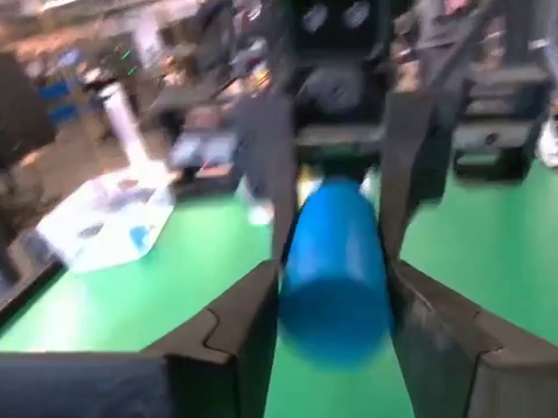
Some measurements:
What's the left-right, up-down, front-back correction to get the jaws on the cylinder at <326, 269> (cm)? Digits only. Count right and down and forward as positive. -0.4, -1.3, -1.7
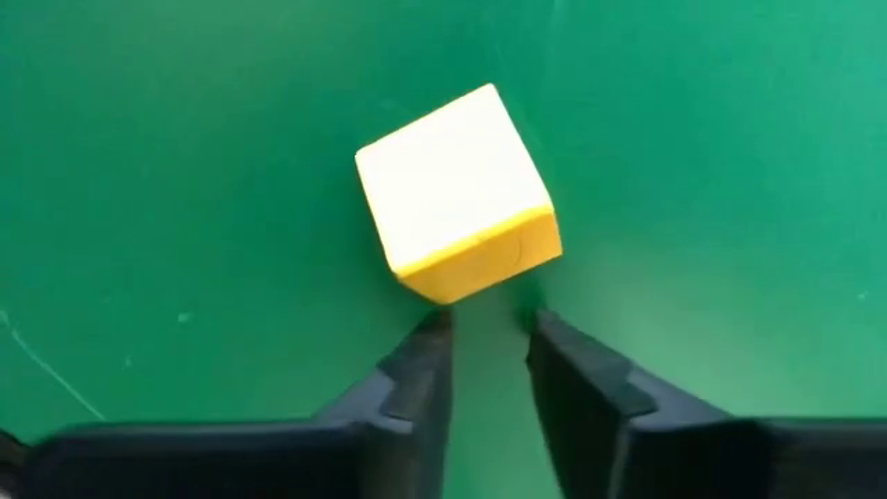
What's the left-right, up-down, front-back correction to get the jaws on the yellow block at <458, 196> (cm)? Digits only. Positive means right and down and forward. -1.0, -3.7, -2.1
